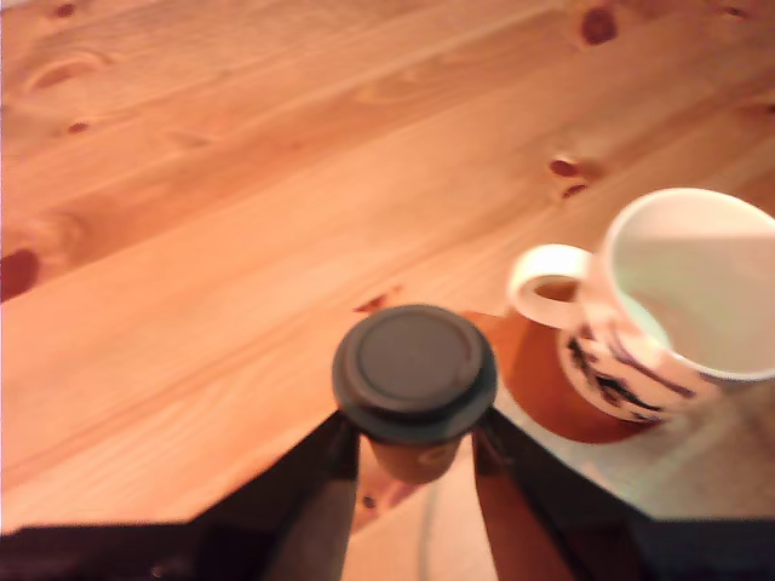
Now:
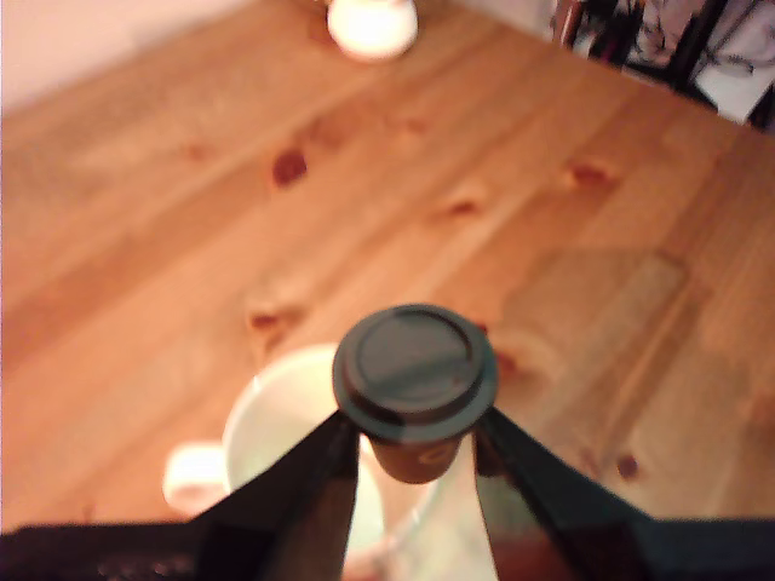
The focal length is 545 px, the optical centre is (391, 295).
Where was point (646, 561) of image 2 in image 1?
on the gripper
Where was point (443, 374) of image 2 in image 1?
moved
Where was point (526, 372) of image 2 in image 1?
out of view
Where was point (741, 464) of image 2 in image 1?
out of view
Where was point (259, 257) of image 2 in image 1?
[562, 108]
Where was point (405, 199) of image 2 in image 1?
[719, 85]
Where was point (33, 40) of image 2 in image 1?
out of view
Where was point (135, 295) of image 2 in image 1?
[442, 116]
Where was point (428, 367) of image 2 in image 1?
moved
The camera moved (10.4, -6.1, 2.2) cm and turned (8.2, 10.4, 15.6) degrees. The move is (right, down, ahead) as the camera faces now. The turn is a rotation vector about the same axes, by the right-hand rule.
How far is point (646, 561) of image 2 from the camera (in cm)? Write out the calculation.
Same point in image 1: it moves with the camera, so can't triangulate
Depth by eye ≈ 5.4 cm
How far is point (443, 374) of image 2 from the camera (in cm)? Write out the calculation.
Same point in image 1: it moved, so can't triangulate
Depth by eye ≈ 11.2 cm
